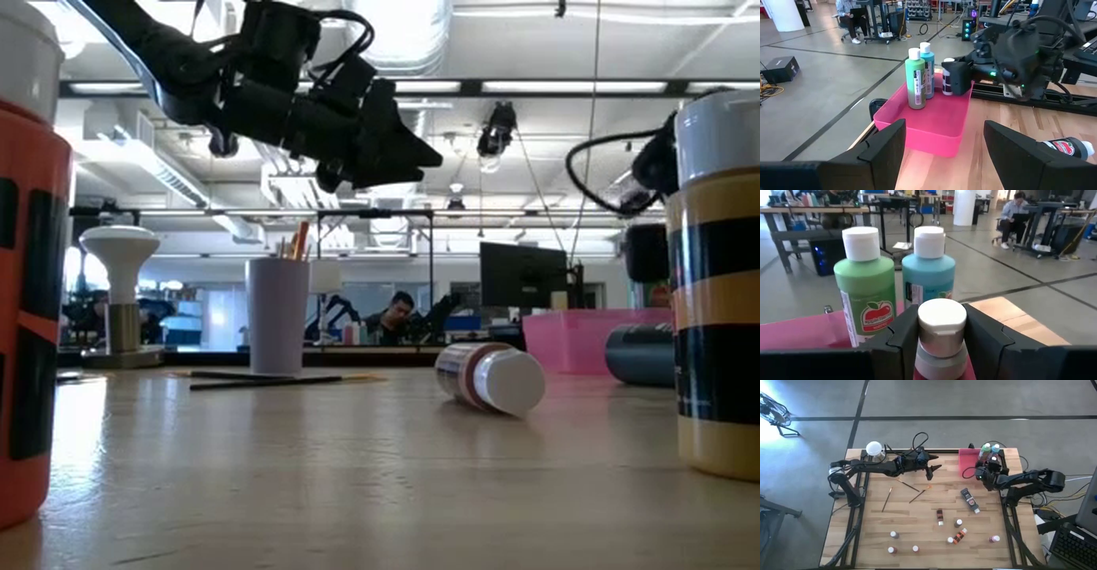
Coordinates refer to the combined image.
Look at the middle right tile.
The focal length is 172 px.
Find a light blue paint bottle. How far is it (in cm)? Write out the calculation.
Pixel: (929, 274)
Opposite edges: (901, 268), (955, 263)
Span in the image = sqrt((955 - 901)**2 + (268 - 263)**2) = 54 px
Physical span ~ 4.7 cm
Distance = focal length * physical span / span in the image = 172 * 4.7 / 54 = 15.0 cm
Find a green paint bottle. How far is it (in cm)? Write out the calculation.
Pixel: (865, 290)
Opposite edges: (840, 290), (894, 277)
Span in the image = sqrt((894 - 840)**2 + (290 - 277)**2) = 56 px
Physical span ~ 4.4 cm
Distance = focal length * physical span / span in the image = 172 * 4.4 / 56 = 13.5 cm
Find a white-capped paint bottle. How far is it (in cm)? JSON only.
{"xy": [941, 328], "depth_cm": 8.4}
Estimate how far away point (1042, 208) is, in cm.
304.1
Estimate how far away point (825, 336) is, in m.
0.200
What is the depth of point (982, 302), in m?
0.343
